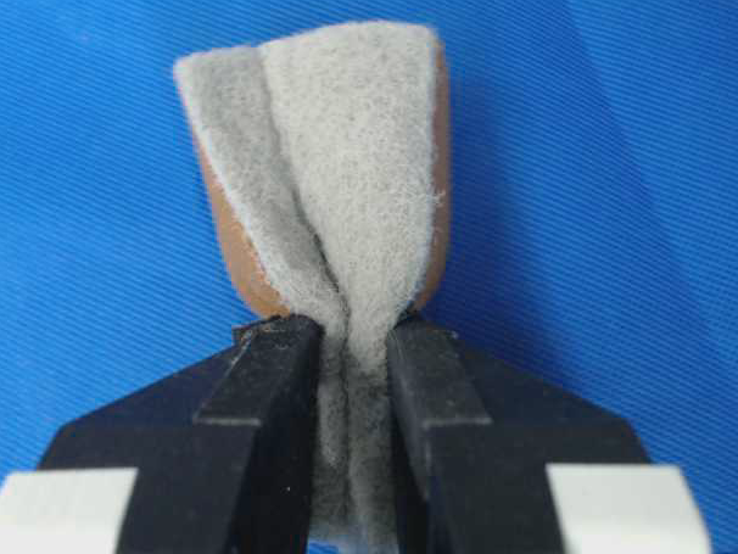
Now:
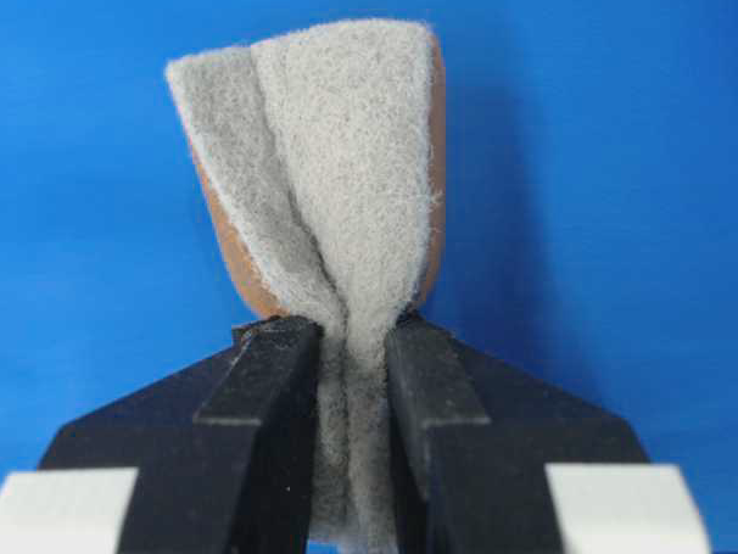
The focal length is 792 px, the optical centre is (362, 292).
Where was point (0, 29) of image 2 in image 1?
out of view
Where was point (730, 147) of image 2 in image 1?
[579, 162]
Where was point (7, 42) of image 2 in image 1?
out of view
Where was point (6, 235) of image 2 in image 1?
out of view
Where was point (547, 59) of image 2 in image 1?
hidden
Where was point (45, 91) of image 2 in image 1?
out of view
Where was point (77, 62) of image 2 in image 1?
out of view
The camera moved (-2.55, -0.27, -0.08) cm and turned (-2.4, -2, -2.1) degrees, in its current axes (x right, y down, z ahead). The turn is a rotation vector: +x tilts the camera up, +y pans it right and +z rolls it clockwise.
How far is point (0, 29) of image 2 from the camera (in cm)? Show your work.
Same point in image 1: out of view, so can't triangulate
Depth ≈ 18.0 cm
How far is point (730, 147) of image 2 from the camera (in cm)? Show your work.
Same point in image 1: (579, 162)
Lens distortion: small
Without the rotation = (579, 162) rotated by (2.4, 2, 2.1) degrees = (616, 135)
Disparity in x = 616 - 730 = -114 px
Pixels from centre = 616 - 362 = 254 px
Depth = (focal length · move right - pixels from centre · move ahead) / disparity = (792 · (-2.55) - 254 · (-0.08)) / (-114) = (-2019.6 - (-20.32)) / (-114) = -1999.28 / (-114) = 17.5 cm
